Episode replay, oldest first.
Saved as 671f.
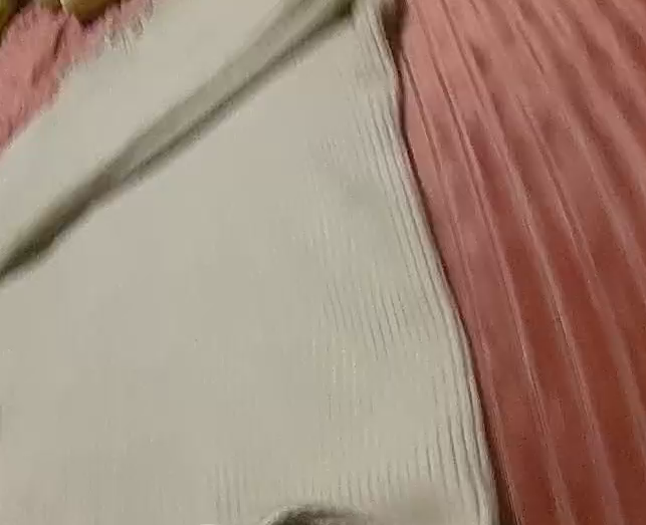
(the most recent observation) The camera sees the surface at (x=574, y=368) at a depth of 7.2 in.
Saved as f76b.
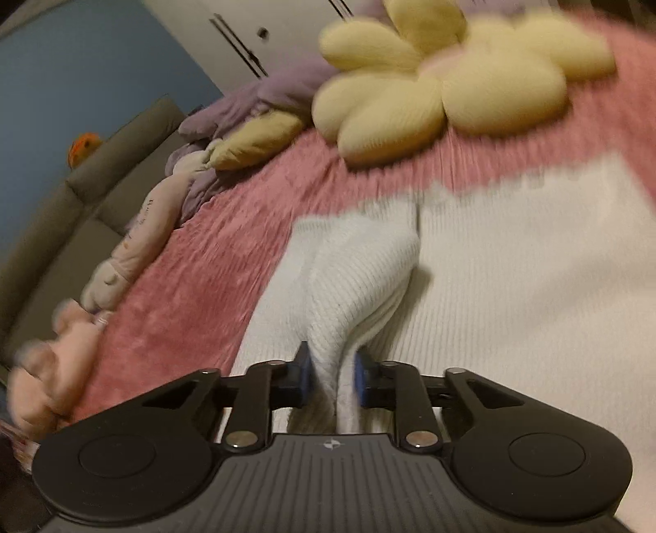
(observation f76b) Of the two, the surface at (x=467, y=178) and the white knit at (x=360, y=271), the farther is the surface at (x=467, y=178).
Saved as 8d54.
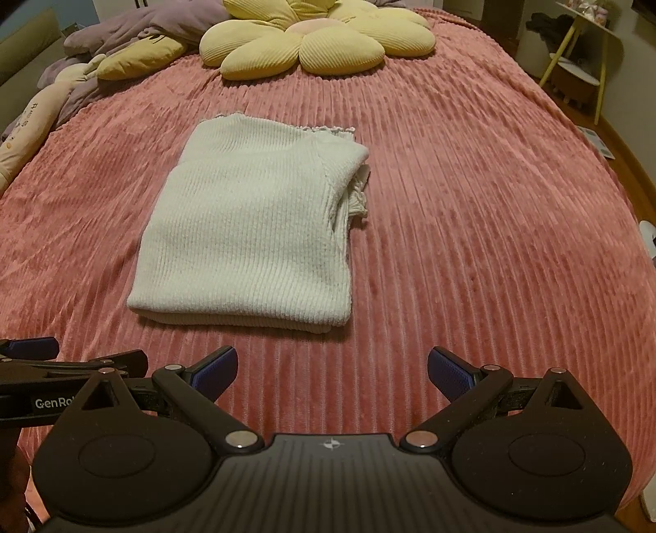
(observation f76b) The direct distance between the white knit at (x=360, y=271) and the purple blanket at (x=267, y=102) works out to 28.4 in.
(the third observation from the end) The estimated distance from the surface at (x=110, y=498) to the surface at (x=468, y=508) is 6.0 in.
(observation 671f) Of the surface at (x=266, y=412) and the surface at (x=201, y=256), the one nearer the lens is the surface at (x=266, y=412).
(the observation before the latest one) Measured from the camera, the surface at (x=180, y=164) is 35.3 in away.
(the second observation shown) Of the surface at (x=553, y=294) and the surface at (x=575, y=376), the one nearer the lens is the surface at (x=575, y=376).
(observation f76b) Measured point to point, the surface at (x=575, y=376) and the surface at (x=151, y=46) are 109.1 in apart.
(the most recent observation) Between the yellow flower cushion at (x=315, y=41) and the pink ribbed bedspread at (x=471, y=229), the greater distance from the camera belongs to the yellow flower cushion.
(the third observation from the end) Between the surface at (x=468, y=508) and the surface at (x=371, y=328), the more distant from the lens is the surface at (x=371, y=328).
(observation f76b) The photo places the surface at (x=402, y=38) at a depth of 17.2 in.
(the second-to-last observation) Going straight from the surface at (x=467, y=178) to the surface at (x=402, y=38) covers 15.9 in.
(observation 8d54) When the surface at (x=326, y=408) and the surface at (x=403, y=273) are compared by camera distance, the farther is the surface at (x=403, y=273).
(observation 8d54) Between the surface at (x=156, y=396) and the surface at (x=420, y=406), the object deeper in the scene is the surface at (x=420, y=406).
